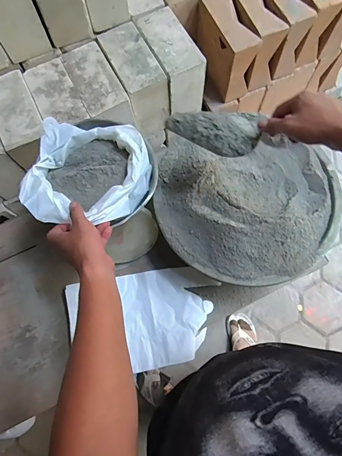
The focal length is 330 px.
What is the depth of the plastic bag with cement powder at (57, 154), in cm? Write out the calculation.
Opposite edges: (21, 181), (150, 181)
True size ≈ 25.0 cm
Size in the image = 150 − 21 = 129 px
Distance from the camera = focal length × true size ÷ size in the image = 330 × 25.0 ÷ 129 = 64.0 cm
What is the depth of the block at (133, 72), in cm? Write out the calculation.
Opposite edges: (114, 28), (162, 129)
True size ≈ 29.9 cm
Size in the image = √((162 − 114)² + (129 − 28)²) = 112 px
Distance from the camera = focal length × true size ÷ size in the image = 330 × 29.9 ÷ 112 = 88.1 cm
